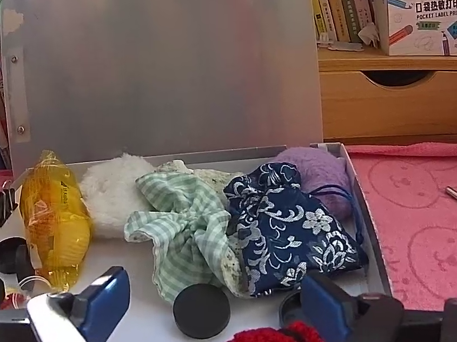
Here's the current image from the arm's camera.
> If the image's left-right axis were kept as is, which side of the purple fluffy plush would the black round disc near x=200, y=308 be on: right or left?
Left.
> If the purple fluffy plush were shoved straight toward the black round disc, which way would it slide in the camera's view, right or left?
Left.
